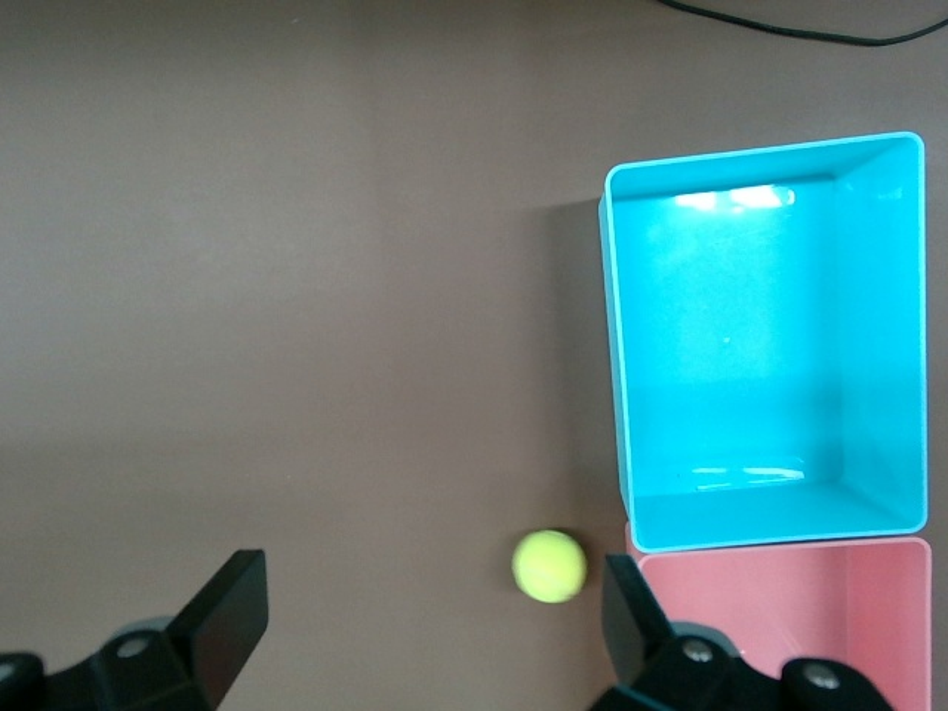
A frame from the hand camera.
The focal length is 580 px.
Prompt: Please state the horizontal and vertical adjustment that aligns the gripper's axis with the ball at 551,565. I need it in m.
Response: Go 0.085 metres to the right and 0.181 metres down.

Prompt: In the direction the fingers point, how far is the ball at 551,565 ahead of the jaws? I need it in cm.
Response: Around 36.3 centimetres to go.

